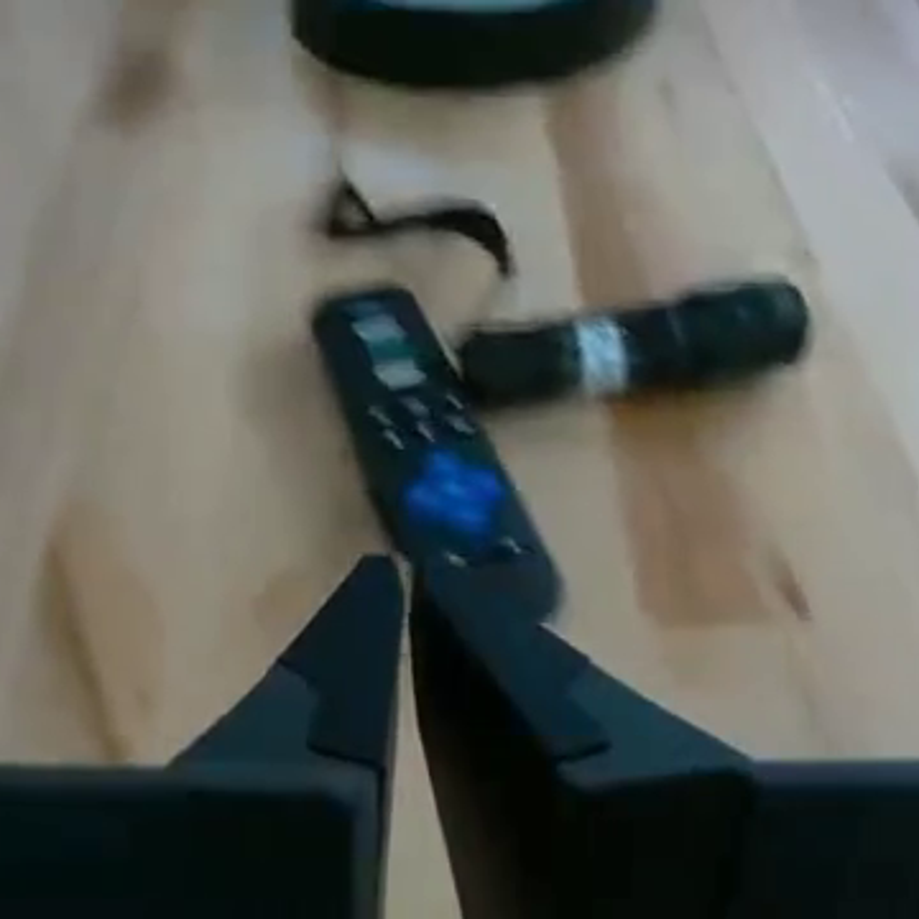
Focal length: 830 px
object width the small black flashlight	2.8 centimetres
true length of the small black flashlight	12.0 centimetres
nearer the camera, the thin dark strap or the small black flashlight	The small black flashlight
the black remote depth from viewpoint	25.6 centimetres
